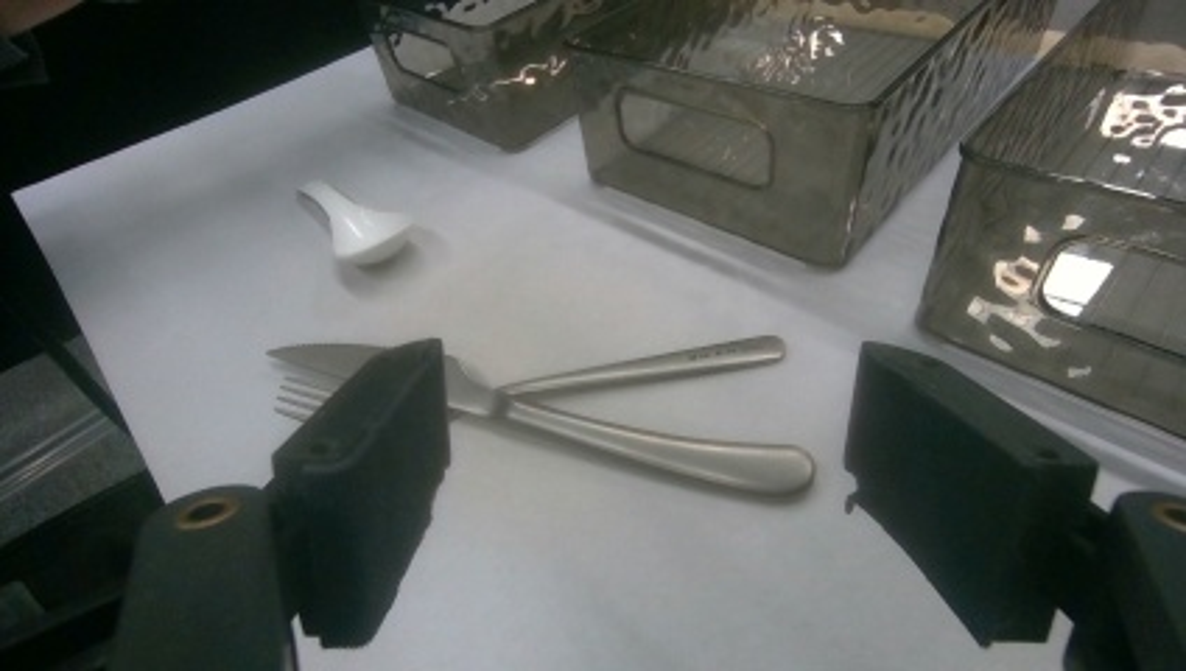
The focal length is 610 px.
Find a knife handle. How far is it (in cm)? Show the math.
Location: (759, 468)
Edge pixels: (536, 430), (812, 476)
Size in pixels = sqrt((812 - 536)**2 + (476 - 430)**2) = 280 px
Physical size ~ 9.7 cm
Distance = focal length * physical size / size in pixels = 610 * 9.7 / 280 = 21.1 cm
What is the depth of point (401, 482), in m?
0.079
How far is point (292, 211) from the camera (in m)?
0.366
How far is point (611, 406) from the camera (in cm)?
23.1
